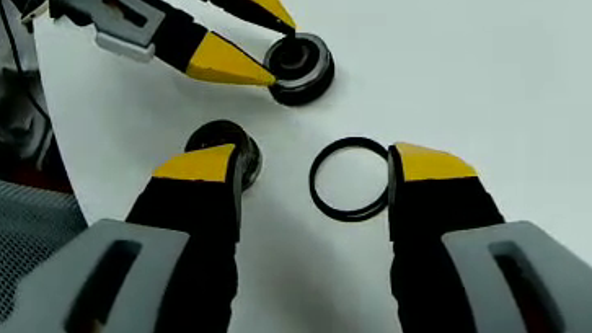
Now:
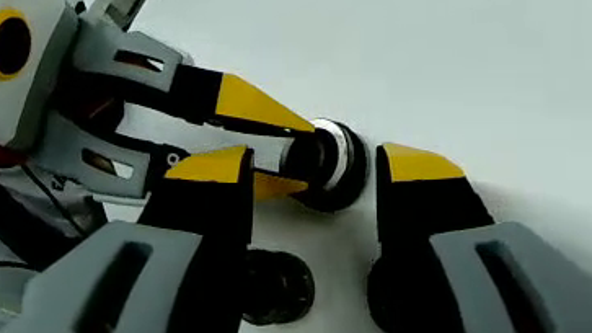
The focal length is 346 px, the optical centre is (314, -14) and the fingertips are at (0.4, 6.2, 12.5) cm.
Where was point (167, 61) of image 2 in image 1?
out of view
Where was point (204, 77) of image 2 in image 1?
out of view
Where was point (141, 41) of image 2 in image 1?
out of view
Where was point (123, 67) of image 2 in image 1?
out of view
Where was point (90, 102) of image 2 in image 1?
out of view
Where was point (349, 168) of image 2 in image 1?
[318, 78]
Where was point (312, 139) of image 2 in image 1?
[298, 43]
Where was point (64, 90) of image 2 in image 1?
out of view
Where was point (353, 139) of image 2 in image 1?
[329, 60]
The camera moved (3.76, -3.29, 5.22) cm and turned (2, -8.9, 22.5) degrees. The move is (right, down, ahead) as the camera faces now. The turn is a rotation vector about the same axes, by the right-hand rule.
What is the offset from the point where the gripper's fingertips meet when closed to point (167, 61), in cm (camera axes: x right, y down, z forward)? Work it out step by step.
Same point in image 1: out of view, so can't triangulate
Depth by eye ~ 14.8 cm
Right of the camera ~ -6.9 cm
Down from the camera ~ 3.5 cm
Offset = (right, down, depth) - fingertips = (-6.9, 3.5, 14.8) - (0.4, 6.2, 12.5) = (-7.3, -2.7, 2.3) cm
Is that point where the fingertips would close? no
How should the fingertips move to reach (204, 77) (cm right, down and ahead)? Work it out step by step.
Same point in image 1: out of view, so can't triangulate
Depth by eye ~ 14.7 cm
Right of the camera ~ -5.0 cm
Down from the camera ~ 4.1 cm
Offset = (right, down, depth) - fingertips = (-5.0, 4.1, 14.7) - (0.4, 6.2, 12.5) = (-5.4, -2.1, 2.2) cm
Is that point where the fingertips would close? no
